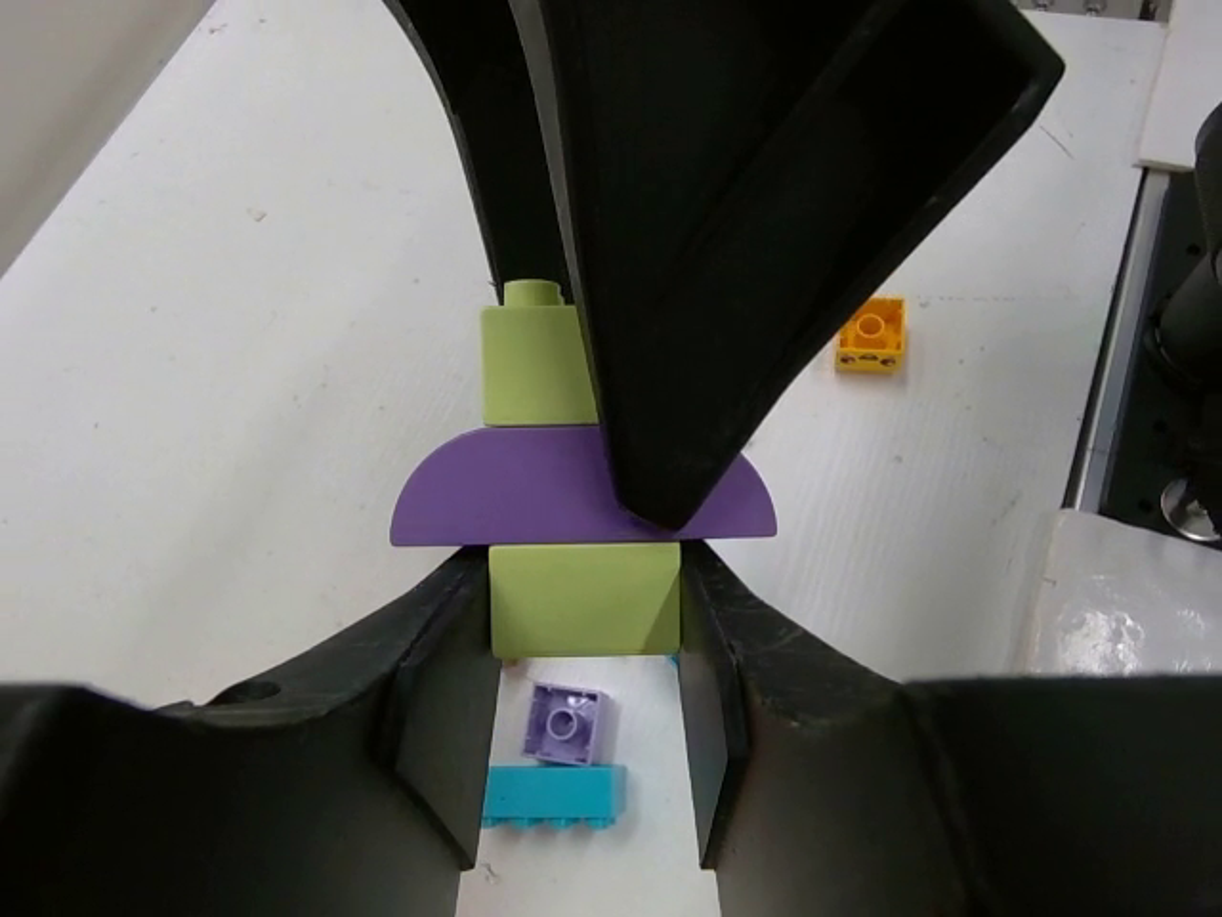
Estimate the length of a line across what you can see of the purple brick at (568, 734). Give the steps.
True size ≈ 3.1 cm
Opposite edges: (564, 763), (575, 687)
Size in the image = √((575 - 564)² + (763 - 687)²) = 77 px
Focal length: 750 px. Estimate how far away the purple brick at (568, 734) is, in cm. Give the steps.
Distance from the camera = focal length × true size / size in the image = 750 × 3.1 / 77 = 30.2 cm
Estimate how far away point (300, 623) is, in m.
0.39
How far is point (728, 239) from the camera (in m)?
0.10
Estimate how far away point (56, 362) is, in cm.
49.1
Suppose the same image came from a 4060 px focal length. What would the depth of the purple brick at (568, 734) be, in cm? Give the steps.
Distance from the camera = focal length × true size / size in the image = 4060 × 3.1 / 77 = 163.5 cm
